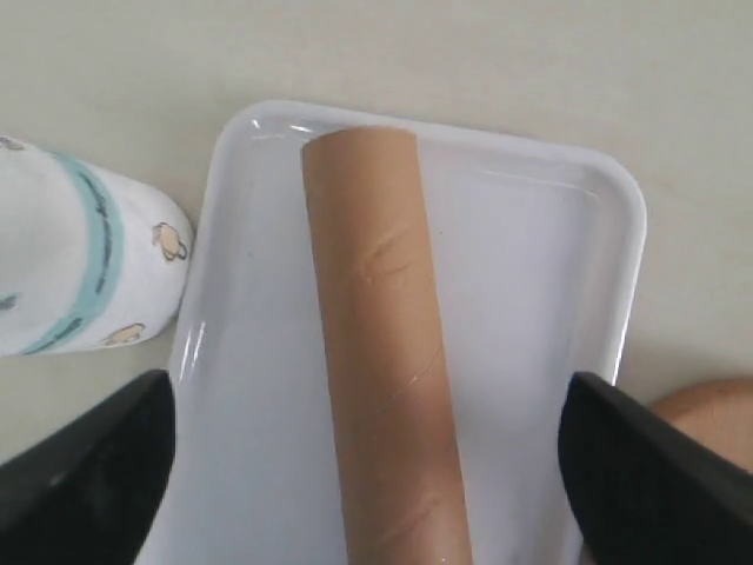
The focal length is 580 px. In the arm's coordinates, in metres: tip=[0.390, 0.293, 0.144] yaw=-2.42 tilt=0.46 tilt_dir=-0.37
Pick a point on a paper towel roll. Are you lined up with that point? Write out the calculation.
Paper towel roll: at (95, 244)
Spot straight below the gripper: (427, 357)
Offset right in the picture: about -0.122 m
Offset up in the picture: about 0.041 m
Picture right, in the arm's axes = (cos(yaw), sin(yaw)) = (cos(-2.42), sin(-2.42)) = (-0.751, -0.661)
Picture up, in the arm's axes = (-sin(yaw), cos(yaw)) = (0.661, -0.751)
Move = offset right * picture right + offset up * picture up = -0.122 * (-0.751, -0.661) + 0.041 * (0.661, -0.751) = (0.119, 0.050) m
Target = tip + move = (0.390, 0.293) + (0.119, 0.050) = (0.509, 0.343) m
Distance to move = sqrt(0.119^2 + 0.050^2) = 0.129 m
Lined up (within 0.02 m)? 0.129 >= 0.02, so no
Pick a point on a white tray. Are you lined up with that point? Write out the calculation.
White tray: at (537, 223)
Spot straight below the gripper: (427, 357)
Offset right in the picture: about 0.042 m
Offset up in the picture: about 0.056 m
Picture right, in the arm's axes = (cos(yaw), sin(yaw)) = (cos(-2.42), sin(-2.42)) = (-0.751, -0.661)
Picture up, in the arm's axes = (-sin(yaw), cos(yaw)) = (0.661, -0.751)
Move = offset right * picture right + offset up * picture up = 0.042 * (-0.751, -0.661) + 0.056 * (0.661, -0.751) = (0.005, -0.070) m
Target = tip + move = (0.390, 0.293) + (0.005, -0.070) = (0.395, 0.223) m
Distance to move = sqrt(0.005^2 + (-0.070)^2) = 0.070 m
Lined up (within 0.02 m)? 0.070 >= 0.02, so no
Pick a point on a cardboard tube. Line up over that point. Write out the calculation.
Cardboard tube: at (398, 462)
Spot straight below the gripper: (427, 357)
Offset right in the picture: about -0.010 m
Offset up in the picture: about -0.037 m
Picture right, in the arm's axes = (cos(yaw), sin(yaw)) = (cos(-2.42), sin(-2.42)) = (-0.751, -0.661)
Picture up, in the arm's axes = (-sin(yaw), cos(yaw)) = (0.661, -0.751)
Move = offset right * picture right + offset up * picture up = -0.010 * (-0.751, -0.661) + (-0.037) * (0.661, -0.751) = (-0.017, 0.034) m
Target = tip + move = (0.390, 0.293) + (-0.017, 0.034) = (0.373, 0.327) m
Distance to move = sqrt((-0.017)^2 + 0.034^2) = 0.038 m
Lined up before moving (within 0.02 m)? 0.038 >= 0.02, so no
